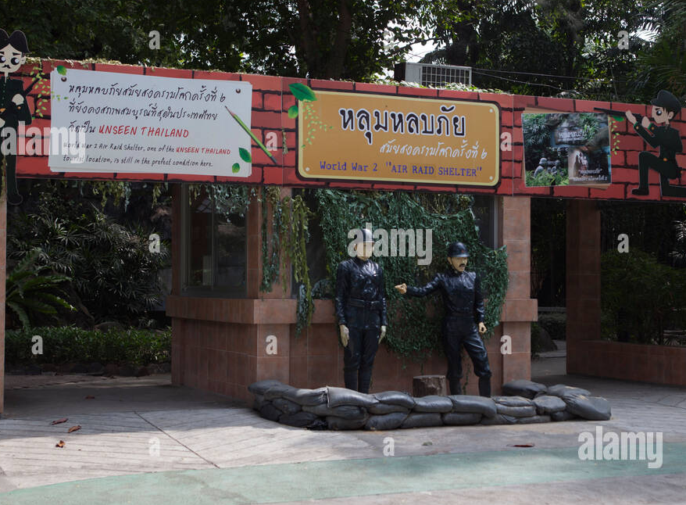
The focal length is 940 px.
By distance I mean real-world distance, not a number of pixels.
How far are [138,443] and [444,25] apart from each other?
14.2m

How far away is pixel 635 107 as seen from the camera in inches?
472

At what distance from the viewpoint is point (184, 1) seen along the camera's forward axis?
63.8 ft

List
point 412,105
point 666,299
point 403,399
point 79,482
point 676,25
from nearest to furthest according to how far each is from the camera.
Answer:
1. point 79,482
2. point 403,399
3. point 412,105
4. point 666,299
5. point 676,25

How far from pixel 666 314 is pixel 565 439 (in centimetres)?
573

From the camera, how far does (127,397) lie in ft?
37.5

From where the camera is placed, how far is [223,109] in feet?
33.4

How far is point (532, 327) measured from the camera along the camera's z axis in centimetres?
1934

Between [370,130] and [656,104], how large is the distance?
4.04 m

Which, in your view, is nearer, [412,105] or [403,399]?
[403,399]

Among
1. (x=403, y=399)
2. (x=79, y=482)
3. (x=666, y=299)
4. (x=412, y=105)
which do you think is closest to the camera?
(x=79, y=482)

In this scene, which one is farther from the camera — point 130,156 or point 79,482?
point 130,156

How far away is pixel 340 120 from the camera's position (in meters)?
10.6

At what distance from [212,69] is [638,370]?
11.9 m

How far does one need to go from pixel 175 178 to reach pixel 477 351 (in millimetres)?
3823

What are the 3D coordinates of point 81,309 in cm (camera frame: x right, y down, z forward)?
(-511, 113, 1869)

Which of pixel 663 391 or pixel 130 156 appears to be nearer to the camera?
pixel 130 156

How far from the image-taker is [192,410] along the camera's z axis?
1001cm

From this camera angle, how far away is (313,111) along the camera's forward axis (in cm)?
1053

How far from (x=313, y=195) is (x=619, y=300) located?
5633mm

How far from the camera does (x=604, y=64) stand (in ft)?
78.9

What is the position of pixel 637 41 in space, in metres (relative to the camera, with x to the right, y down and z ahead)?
(7.35, -5.26, 23.35)

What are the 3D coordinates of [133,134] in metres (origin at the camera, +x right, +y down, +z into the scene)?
(-2.15, -1.22, 9.85)
